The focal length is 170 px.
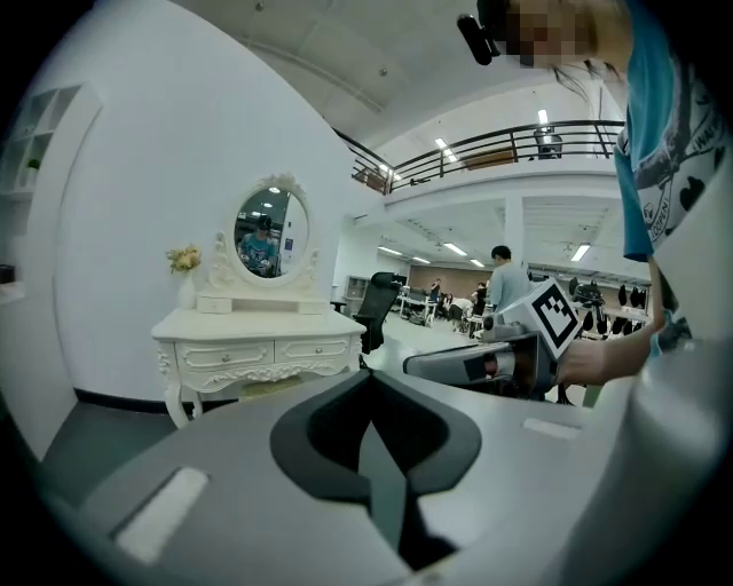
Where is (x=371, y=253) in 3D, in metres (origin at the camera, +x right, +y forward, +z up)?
(0.044, 4.824, 1.039)

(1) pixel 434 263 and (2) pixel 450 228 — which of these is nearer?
(2) pixel 450 228

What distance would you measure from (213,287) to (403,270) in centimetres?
514.4

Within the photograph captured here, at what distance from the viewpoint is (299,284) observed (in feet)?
3.49

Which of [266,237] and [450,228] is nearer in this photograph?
[266,237]

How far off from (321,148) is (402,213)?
2495mm

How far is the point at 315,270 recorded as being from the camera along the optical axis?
1128 mm

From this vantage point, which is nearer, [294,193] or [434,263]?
[294,193]

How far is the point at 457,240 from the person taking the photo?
4539 millimetres

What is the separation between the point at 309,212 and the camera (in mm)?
1032

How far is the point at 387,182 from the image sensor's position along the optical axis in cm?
354.9

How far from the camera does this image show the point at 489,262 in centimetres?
489.6

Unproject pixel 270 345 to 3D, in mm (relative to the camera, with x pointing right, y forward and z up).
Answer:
(-419, 651, -234)

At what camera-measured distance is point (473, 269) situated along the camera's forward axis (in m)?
5.22

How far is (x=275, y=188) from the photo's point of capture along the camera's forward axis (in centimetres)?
87.8

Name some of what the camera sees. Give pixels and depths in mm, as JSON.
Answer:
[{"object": "table", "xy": [260, 342], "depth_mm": 620}]

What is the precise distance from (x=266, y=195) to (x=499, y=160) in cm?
316.5

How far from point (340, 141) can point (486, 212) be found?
8.774 feet
